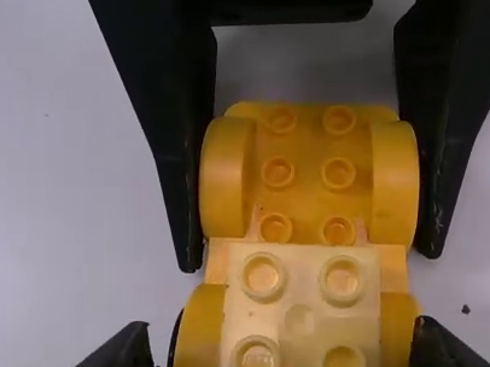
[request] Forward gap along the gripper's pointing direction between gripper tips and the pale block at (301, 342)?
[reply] 0.6 cm.
